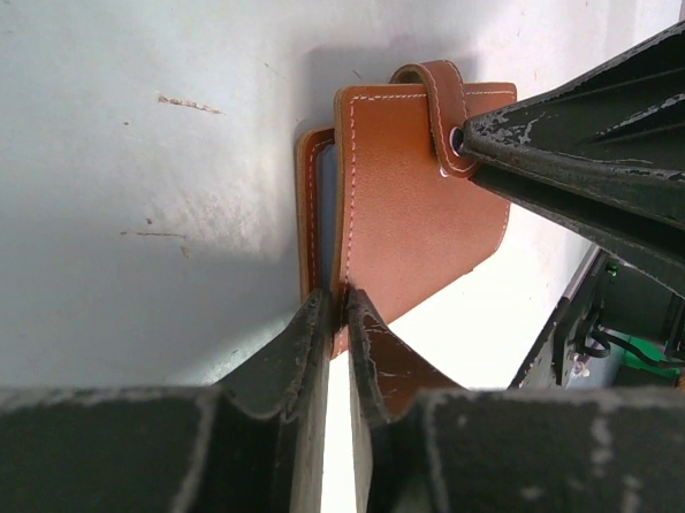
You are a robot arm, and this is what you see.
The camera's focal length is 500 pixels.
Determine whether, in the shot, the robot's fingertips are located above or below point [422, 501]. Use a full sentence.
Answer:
In the shot, the robot's fingertips are above point [422, 501].
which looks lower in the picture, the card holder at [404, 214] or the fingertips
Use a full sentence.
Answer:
The fingertips are lower in the picture.
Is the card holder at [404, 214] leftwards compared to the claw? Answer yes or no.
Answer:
no
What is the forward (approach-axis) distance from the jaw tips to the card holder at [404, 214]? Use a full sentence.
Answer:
For the fingertips to be even with the card holder at [404, 214], the arm must advance 2.3 cm.
